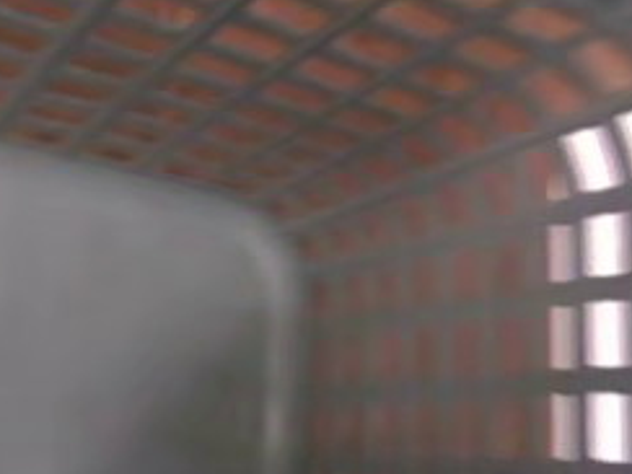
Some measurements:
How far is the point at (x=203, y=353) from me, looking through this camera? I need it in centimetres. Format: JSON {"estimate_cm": 43.2}
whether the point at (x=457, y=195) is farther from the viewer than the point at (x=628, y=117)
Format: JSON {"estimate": true}
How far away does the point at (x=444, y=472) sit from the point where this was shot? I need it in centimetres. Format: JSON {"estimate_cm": 38.7}
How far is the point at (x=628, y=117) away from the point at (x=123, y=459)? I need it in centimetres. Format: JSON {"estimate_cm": 26.5}
